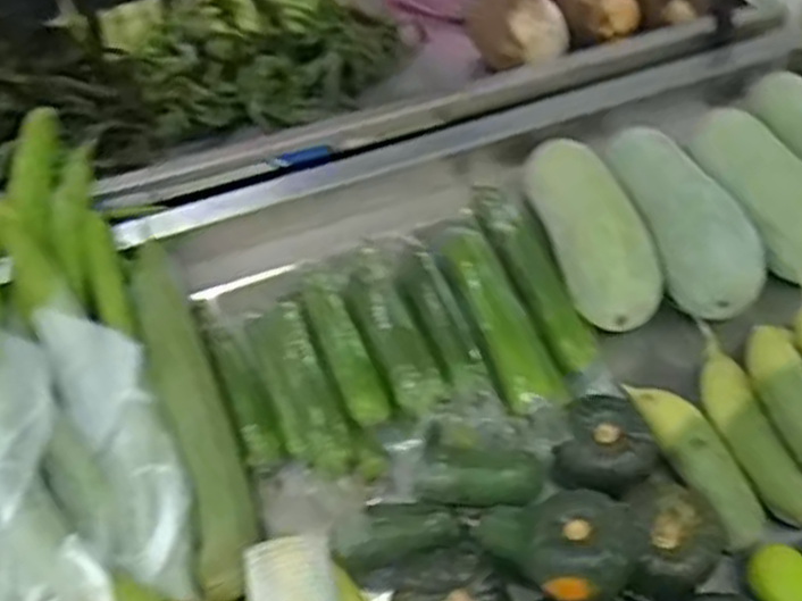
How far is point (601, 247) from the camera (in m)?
0.96
